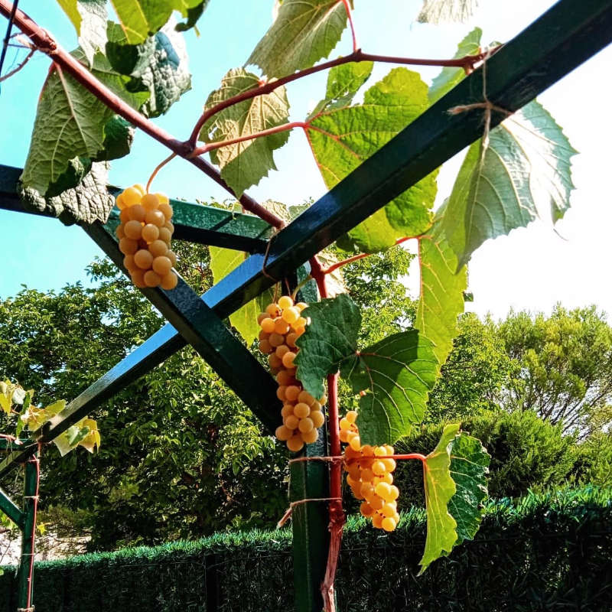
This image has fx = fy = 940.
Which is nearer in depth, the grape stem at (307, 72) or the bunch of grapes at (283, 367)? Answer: Of the bunch of grapes at (283, 367) and the grape stem at (307, 72), the one nearer the lens is the grape stem.
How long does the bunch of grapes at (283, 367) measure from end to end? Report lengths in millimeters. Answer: The length of the bunch of grapes at (283, 367) is about 138 mm.
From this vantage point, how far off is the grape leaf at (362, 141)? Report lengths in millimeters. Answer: From the lens, the grape leaf at (362, 141) is about 878 mm away.
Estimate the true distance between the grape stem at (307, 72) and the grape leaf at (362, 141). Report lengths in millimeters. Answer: In the real scene, the grape stem at (307, 72) and the grape leaf at (362, 141) are separated by 125 mm, point to point.
